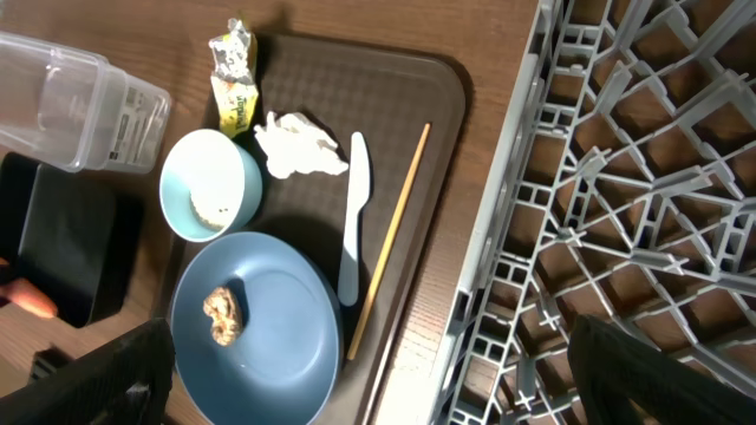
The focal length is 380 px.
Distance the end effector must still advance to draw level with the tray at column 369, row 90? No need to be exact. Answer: ~33 cm
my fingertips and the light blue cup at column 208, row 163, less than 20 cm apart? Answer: No
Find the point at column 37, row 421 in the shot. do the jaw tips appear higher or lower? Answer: Higher
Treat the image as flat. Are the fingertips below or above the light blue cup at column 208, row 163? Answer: Below
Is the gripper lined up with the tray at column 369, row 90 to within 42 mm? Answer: Yes
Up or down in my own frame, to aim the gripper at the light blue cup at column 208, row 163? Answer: Down
